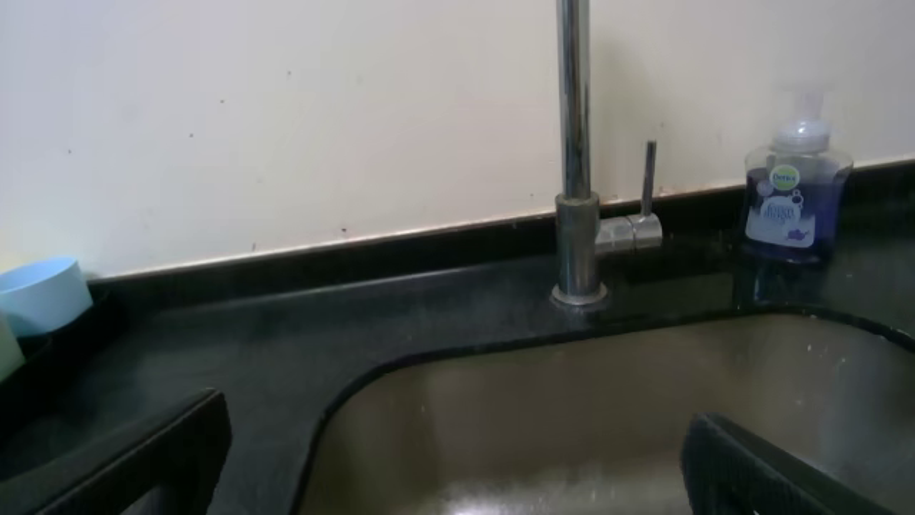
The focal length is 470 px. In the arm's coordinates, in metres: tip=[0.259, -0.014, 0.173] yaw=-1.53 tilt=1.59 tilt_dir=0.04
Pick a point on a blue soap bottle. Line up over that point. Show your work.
Blue soap bottle: pixel (794, 186)
Spot straight below the gripper: below the image
Gap right in the image ~ 0.281 m
Gap up in the image ~ 0.334 m
Image right, in the arm's axes = (cos(yaw), sin(yaw)) = (cos(-1.53), sin(-1.53)) = (0.041, -0.999)
Image up, in the arm's axes = (-sin(yaw), cos(yaw)) = (0.999, 0.041)
Move = gap right * image right + gap up * image up = 0.281 * (0.041, -0.999) + 0.334 * (0.999, 0.041) = (0.345, -0.267) m
Target = tip + move = (0.259, -0.014) + (0.345, -0.267) = (0.604, -0.281) m
Distance to move = sqrt(0.345**2 + (-0.267)**2) = 0.436 m
Already lined up (within 0.02 m)? 0.436 >= 0.02, so no
